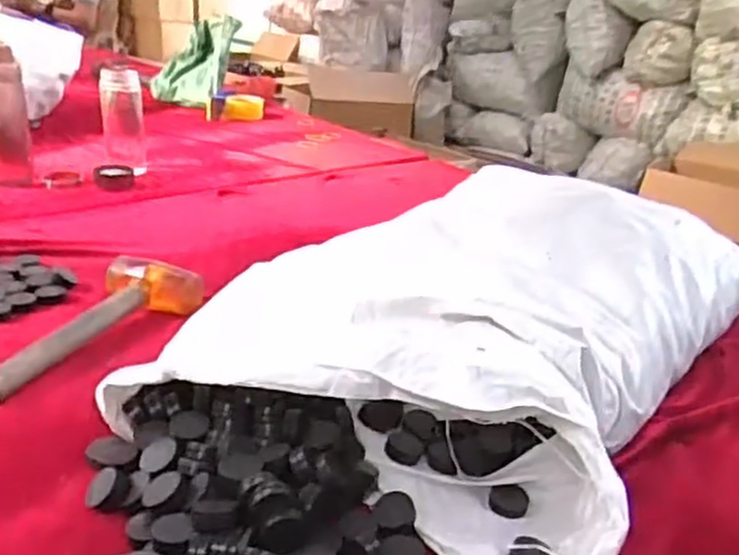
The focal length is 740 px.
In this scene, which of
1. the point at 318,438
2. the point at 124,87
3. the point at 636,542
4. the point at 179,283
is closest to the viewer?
the point at 636,542

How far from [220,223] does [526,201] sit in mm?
514

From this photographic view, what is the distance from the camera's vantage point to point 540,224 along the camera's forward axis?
91.6 cm

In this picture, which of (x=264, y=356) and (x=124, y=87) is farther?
(x=124, y=87)

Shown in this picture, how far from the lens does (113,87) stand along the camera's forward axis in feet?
4.435

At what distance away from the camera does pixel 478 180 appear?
1.060 metres

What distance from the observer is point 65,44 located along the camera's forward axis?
1820 millimetres

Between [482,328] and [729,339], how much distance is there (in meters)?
0.423

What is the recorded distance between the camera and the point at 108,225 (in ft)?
3.876

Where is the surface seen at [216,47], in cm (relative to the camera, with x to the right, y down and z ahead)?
(-38.1, -57.4, 191.9)

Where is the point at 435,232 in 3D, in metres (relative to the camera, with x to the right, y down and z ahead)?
(0.086, -0.058, 0.962)

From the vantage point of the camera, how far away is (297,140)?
5.578 feet

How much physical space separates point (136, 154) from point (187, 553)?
0.987 m

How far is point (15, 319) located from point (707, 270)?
0.796 metres

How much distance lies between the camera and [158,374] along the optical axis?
0.613 meters

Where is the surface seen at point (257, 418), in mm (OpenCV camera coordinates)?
(-97, 122, 639)

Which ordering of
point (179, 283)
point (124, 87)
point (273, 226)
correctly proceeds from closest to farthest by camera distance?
point (179, 283) < point (273, 226) < point (124, 87)

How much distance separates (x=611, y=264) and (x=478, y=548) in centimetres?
40.1

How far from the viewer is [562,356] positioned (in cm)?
61.2

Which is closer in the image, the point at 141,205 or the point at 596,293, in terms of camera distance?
the point at 596,293

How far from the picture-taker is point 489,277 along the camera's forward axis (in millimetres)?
843

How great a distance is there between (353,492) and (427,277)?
316 millimetres

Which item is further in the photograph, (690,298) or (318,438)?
(690,298)
